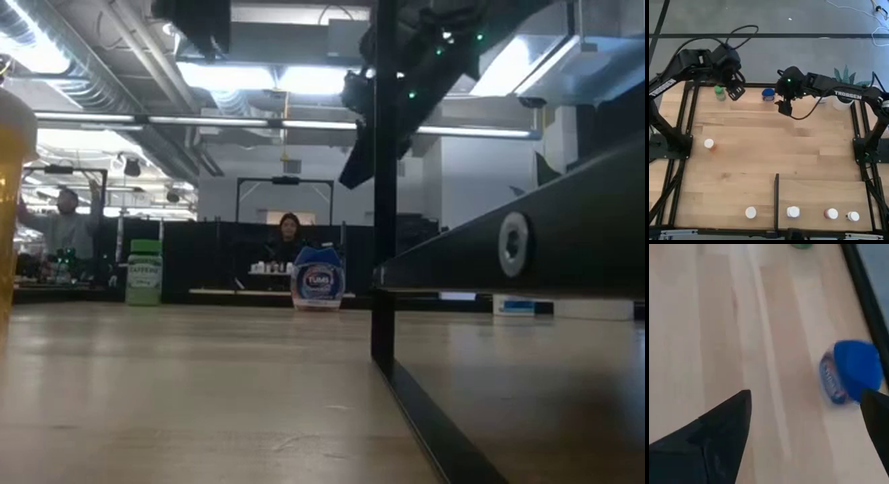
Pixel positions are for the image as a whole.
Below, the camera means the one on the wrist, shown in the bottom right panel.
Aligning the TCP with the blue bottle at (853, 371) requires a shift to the right.
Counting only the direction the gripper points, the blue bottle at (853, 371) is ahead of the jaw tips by 101 millimeters.
